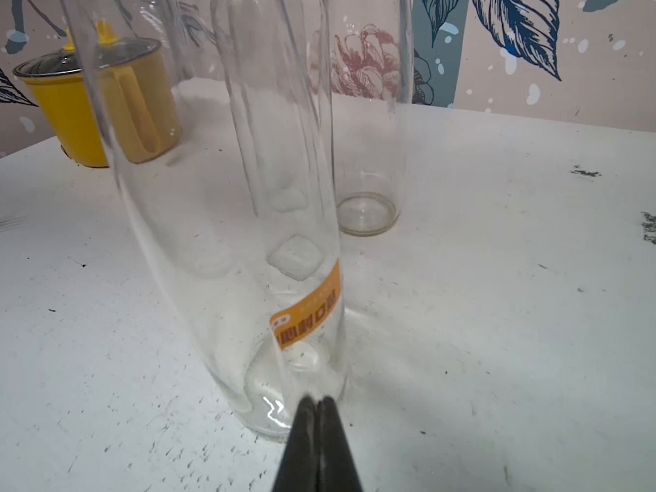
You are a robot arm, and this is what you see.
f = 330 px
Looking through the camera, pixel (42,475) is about 18.7 cm away.
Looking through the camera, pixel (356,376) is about 22.2 cm away.
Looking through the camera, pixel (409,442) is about 19.3 cm away.
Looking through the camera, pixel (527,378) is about 21.7 cm away.
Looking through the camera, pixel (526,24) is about 46.4 cm away.
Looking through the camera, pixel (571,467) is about 18.3 cm away.
